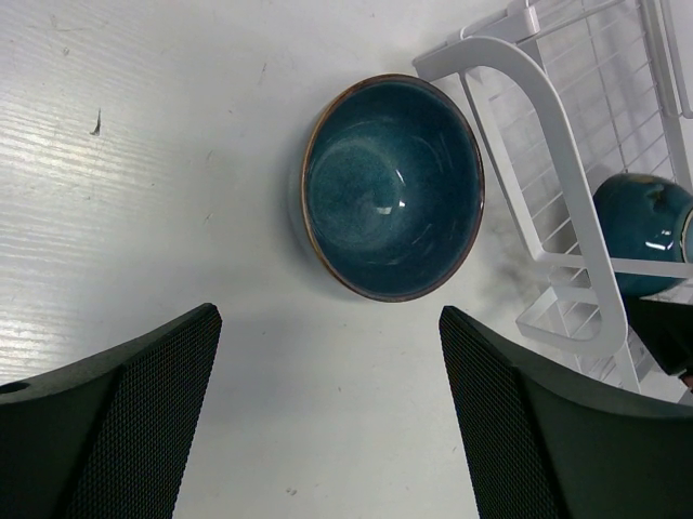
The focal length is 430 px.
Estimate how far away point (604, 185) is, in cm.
40.0
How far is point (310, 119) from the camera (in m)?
0.300
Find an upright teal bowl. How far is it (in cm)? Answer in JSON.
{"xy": [389, 184], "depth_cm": 33.0}
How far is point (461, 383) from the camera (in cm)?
12.3
